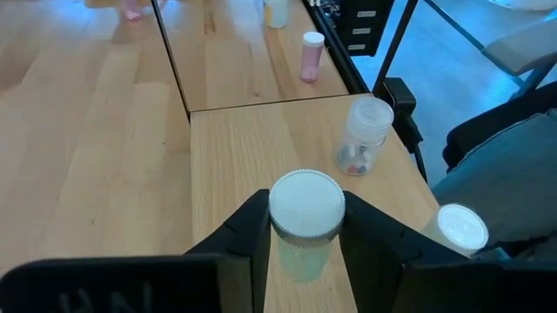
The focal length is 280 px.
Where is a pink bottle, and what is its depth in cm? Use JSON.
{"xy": [314, 39], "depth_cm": 34.9}
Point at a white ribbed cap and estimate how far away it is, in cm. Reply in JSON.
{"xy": [463, 227], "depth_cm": 15.5}
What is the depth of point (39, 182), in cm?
27.7
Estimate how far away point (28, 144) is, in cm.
30.3
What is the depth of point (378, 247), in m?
0.073
